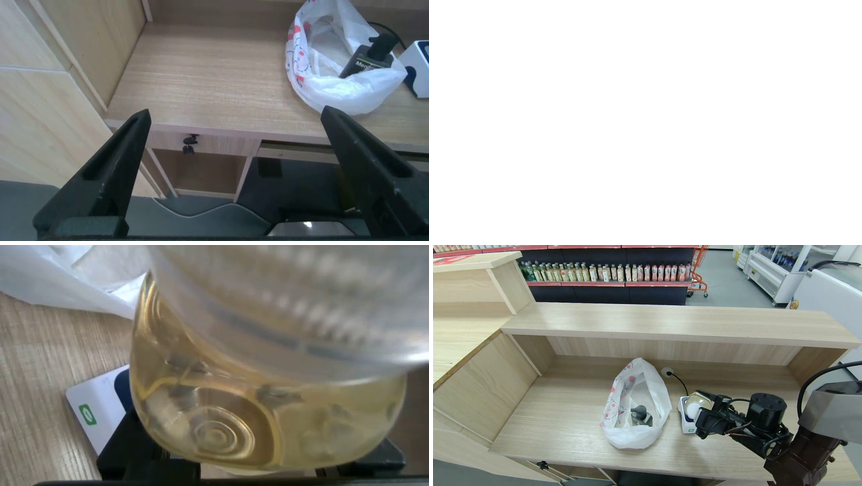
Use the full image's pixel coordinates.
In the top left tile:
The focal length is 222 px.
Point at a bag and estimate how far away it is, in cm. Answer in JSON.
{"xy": [335, 87], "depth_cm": 39.2}
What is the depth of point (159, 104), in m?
0.44
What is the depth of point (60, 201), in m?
0.07
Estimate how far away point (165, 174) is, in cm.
76.9
